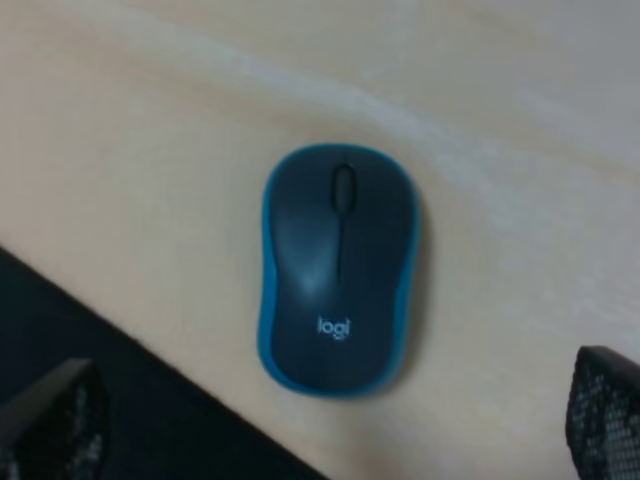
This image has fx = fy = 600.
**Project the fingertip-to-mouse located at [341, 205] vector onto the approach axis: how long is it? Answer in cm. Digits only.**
10.4

